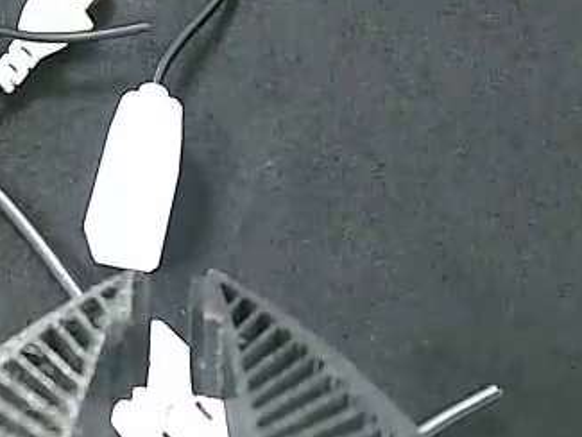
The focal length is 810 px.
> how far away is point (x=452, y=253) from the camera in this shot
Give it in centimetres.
I'd say 25.8 cm.
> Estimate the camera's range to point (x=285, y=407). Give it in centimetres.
Estimated at 10.5 cm.
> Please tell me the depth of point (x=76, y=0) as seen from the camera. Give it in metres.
0.262 m or so.
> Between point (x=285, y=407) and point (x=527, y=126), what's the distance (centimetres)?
~19.3 cm
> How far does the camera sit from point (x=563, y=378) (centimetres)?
It's about 25.1 cm away.
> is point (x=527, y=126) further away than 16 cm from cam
Yes
